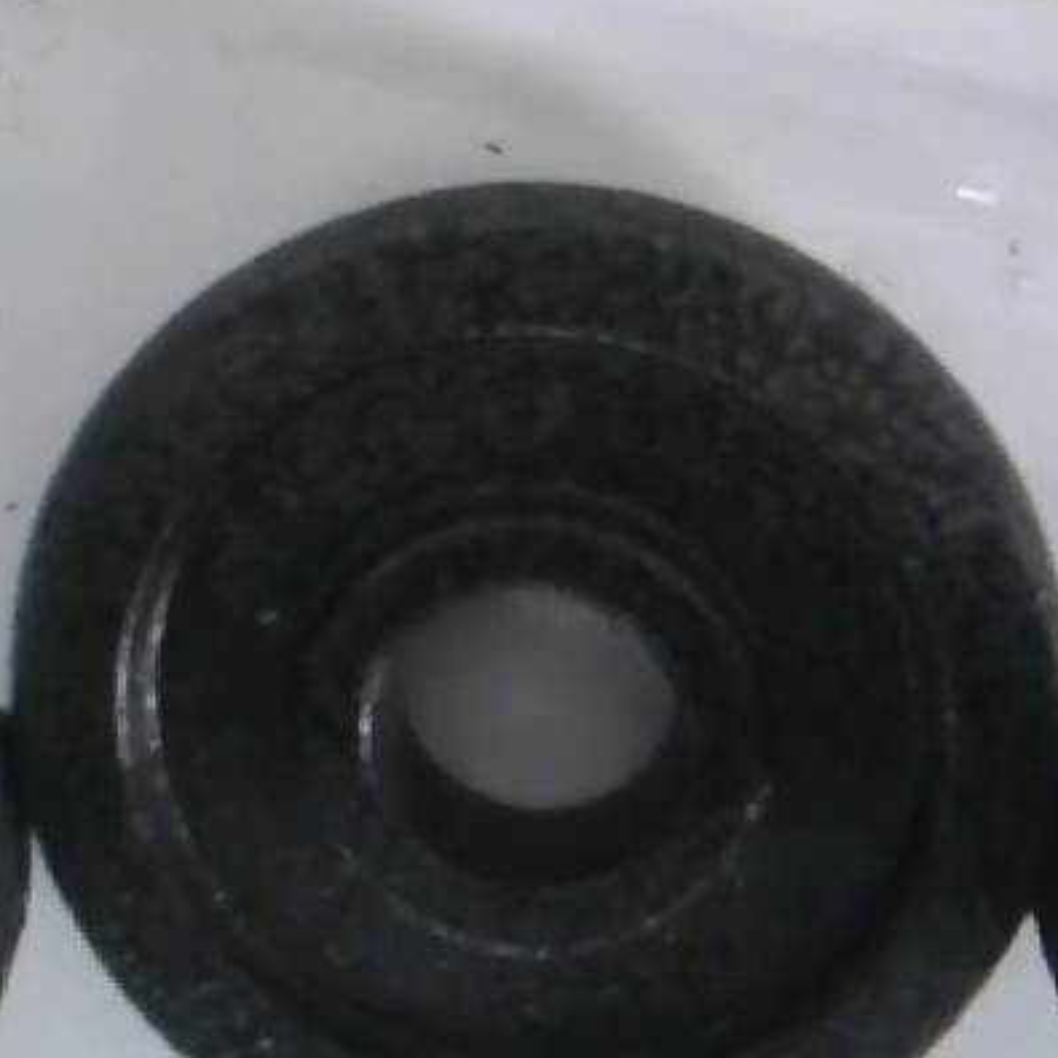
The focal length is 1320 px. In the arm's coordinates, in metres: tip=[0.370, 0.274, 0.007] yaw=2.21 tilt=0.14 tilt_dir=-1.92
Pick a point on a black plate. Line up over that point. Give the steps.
Black plate: pixel (504, 370)
Going straight down, the gripper lands at: (544, 795)
Error right in the image ≈ -0.003 m
Error up in the image ≈ 0.041 m
Image right, in the arm's axes = (cos(yaw), sin(yaw)) = (cos(2.21), sin(2.21)) = (-0.597, 0.803)
Image up, in the arm's axes = (-sin(yaw), cos(yaw)) = (-0.803, -0.597)
Move = error right * image right + error up * image up = -0.003 * (-0.597, 0.803) + 0.041 * (-0.803, -0.597) = (-0.031, -0.027) m
New position = tip + move = (0.370, 0.274) + (-0.031, -0.027) = (0.339, 0.247) m
Distance to move = sqrt((-0.031)^2 + (-0.027)^2) = 0.041 m
Lined up already (within 0.02 m)? 0.041 >= 0.02, so no
